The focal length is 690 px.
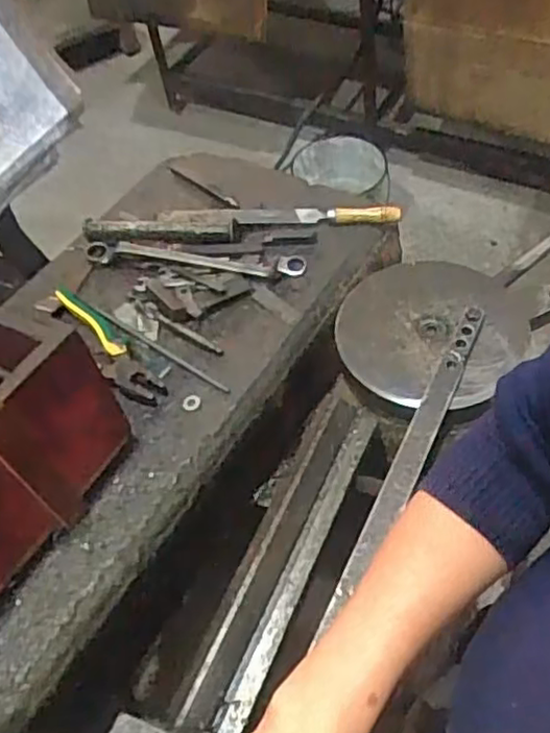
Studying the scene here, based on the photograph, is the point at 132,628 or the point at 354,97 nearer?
the point at 132,628

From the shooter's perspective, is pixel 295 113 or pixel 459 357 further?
pixel 295 113

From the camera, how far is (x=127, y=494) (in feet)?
2.150

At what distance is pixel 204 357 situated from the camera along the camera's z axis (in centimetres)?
73.8

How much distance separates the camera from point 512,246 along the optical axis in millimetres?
1987

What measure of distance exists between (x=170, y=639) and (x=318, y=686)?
0.362m

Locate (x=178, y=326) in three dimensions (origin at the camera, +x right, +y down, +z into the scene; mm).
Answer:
(-99, -41, 765)

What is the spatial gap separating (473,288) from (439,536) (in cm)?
39.1

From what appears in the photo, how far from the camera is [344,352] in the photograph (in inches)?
25.95

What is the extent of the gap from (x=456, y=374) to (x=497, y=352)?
5.2 centimetres

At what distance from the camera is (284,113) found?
233.7 cm

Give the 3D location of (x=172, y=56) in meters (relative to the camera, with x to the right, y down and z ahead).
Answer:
(-0.343, -1.081, 2.539)

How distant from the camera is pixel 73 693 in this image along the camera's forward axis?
64.3 centimetres

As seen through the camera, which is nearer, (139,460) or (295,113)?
(139,460)

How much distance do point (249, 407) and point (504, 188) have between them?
5.625 feet

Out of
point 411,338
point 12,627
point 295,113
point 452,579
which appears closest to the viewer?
point 452,579

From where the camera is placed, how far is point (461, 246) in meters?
2.017

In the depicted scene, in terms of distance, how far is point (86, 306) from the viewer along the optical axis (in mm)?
791

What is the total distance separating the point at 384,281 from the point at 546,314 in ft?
0.556

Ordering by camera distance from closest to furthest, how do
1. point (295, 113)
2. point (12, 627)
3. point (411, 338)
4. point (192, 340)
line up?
1. point (12, 627)
2. point (411, 338)
3. point (192, 340)
4. point (295, 113)

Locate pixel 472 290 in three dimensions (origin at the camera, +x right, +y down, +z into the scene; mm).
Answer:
(206, -79, 702)

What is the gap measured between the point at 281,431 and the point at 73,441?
0.242 metres

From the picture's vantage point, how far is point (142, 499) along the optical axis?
2.132 feet
